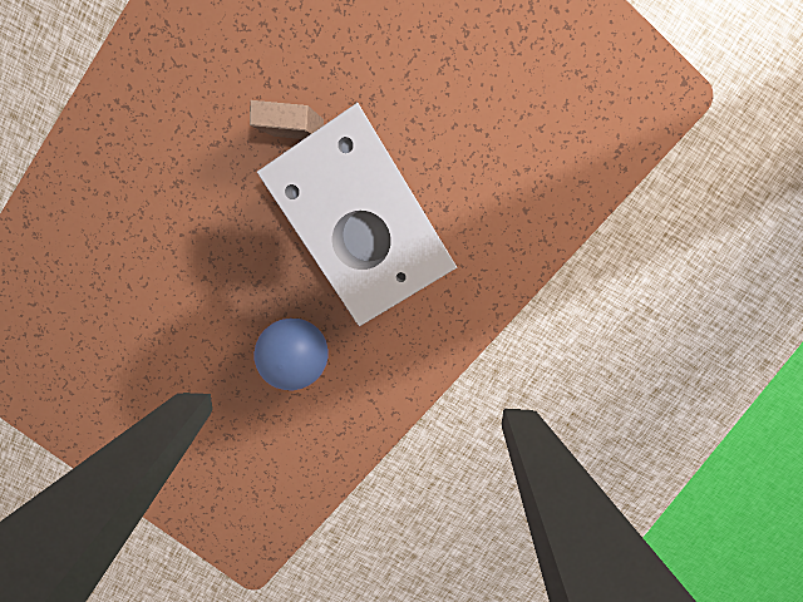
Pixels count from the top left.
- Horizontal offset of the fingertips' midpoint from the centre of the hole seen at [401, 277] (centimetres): 0.4
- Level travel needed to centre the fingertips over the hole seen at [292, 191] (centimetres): 8.6
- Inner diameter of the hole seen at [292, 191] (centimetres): 1.0
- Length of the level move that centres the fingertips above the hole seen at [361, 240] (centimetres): 3.2
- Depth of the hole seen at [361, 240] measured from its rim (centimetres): 4.6
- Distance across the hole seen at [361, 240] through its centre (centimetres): 3.9
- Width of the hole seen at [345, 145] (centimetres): 1.0
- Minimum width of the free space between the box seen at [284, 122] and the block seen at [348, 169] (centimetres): 0.7
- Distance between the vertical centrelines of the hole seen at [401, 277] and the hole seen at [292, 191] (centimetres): 9.0
